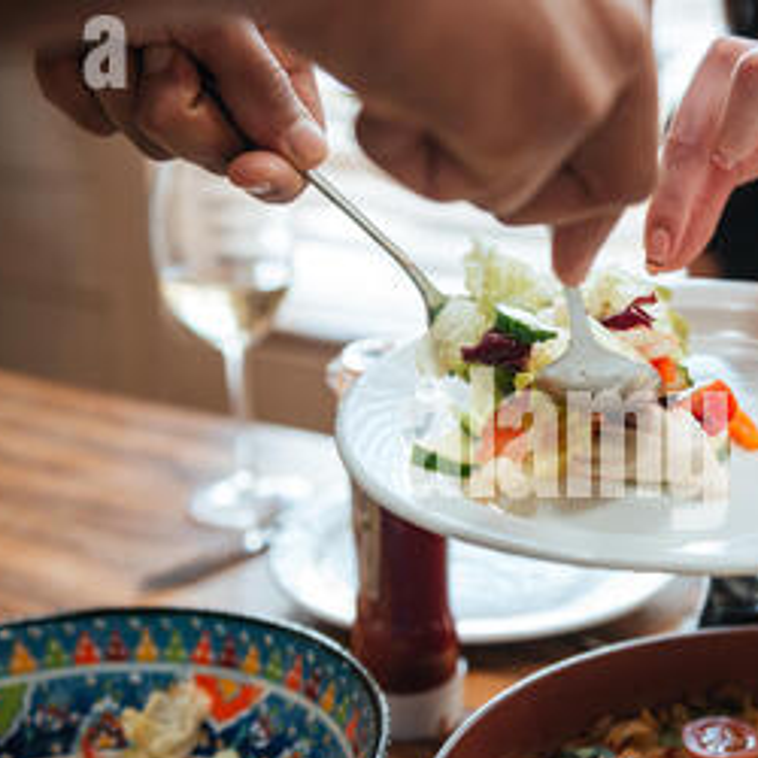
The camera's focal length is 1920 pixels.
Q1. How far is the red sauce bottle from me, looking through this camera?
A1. 83.0 cm.

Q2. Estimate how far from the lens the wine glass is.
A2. 112.2 cm.

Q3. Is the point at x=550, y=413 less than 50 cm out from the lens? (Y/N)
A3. N.

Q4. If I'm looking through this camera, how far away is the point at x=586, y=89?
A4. 49.1 cm.

